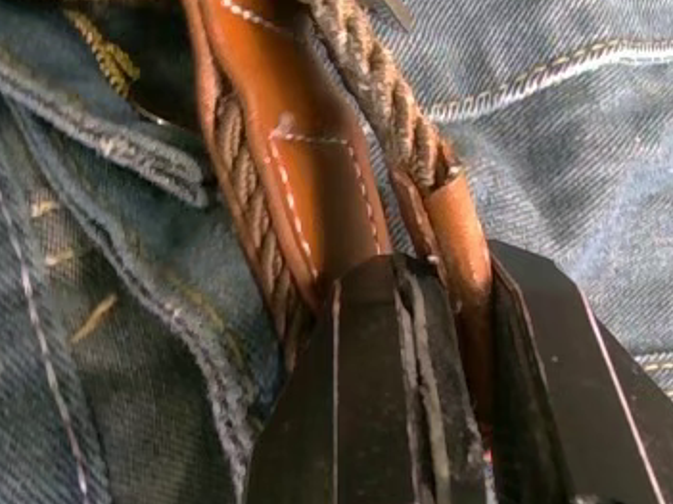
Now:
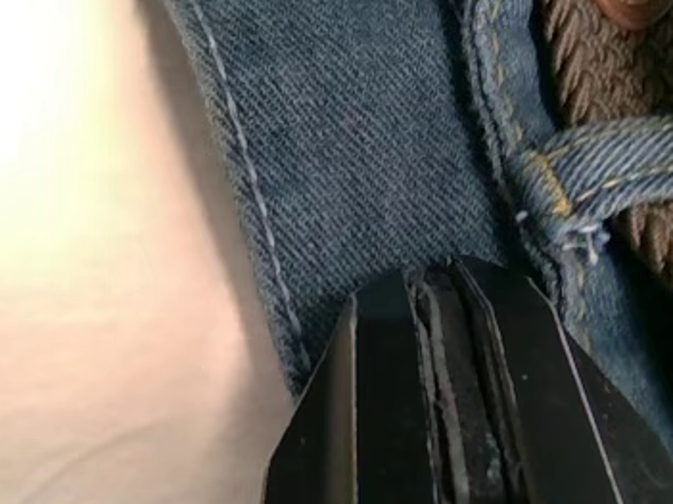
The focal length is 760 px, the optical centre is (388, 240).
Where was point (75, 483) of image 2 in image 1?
out of view
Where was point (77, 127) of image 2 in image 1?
out of view
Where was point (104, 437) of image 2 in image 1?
out of view
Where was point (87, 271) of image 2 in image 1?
out of view
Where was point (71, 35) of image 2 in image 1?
out of view
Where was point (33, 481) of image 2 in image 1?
out of view
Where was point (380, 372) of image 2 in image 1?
on the gripper
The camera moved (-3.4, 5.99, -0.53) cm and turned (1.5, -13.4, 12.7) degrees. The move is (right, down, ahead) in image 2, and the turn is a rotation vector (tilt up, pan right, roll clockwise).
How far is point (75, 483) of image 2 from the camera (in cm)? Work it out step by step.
Same point in image 1: out of view, so can't triangulate
Depth ≈ 8.9 cm
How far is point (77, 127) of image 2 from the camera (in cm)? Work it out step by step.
Same point in image 1: out of view, so can't triangulate
Depth ≈ 10.2 cm
